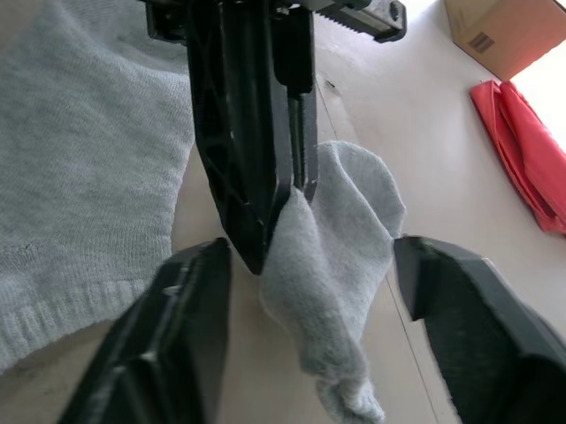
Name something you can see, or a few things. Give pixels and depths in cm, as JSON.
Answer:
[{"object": "held sock", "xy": [346, 238], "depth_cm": 17.8}]

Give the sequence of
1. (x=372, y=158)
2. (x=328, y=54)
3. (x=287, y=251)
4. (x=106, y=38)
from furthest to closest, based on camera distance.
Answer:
(x=328, y=54), (x=372, y=158), (x=106, y=38), (x=287, y=251)

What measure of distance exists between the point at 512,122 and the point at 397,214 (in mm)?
227

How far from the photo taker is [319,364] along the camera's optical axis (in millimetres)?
74

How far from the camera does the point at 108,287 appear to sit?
116mm

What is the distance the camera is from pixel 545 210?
0.960 ft

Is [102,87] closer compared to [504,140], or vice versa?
[102,87]

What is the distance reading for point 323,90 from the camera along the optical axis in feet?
0.757

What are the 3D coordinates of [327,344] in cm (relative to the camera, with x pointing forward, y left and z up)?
(7.4, -1.0, -2.9)

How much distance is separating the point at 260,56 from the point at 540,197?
0.315m

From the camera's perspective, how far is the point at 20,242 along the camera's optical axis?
0.110 m

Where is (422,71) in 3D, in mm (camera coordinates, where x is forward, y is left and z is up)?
(326, -133, 133)

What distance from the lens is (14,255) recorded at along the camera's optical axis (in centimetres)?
10.8

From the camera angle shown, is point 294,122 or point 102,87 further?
point 102,87

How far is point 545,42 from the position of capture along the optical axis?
1.234ft

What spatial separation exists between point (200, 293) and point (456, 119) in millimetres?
314

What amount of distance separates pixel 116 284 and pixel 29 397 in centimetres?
3.8

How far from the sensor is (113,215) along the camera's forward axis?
5.05 inches
